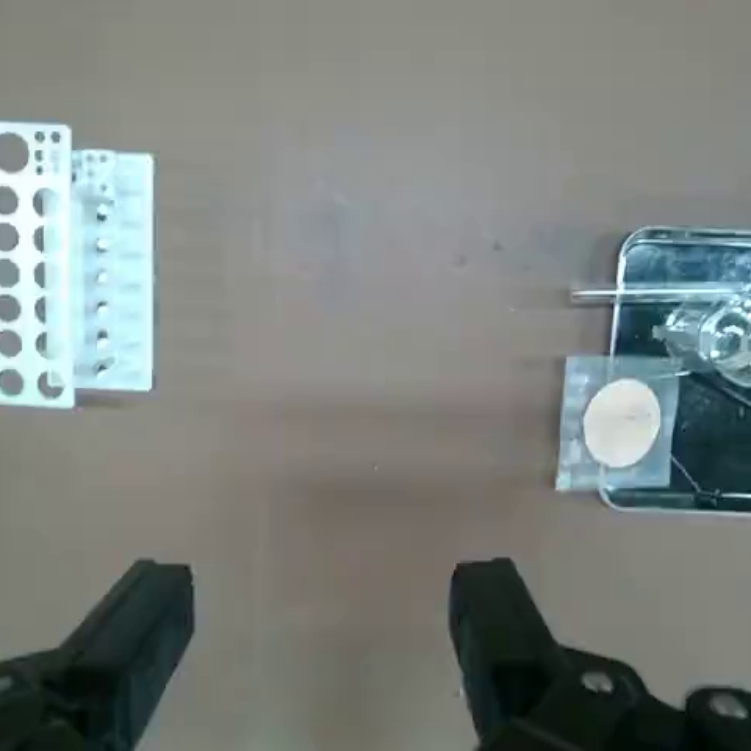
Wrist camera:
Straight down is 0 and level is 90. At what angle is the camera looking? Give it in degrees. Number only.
8
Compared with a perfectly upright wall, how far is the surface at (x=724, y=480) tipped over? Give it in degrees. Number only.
88
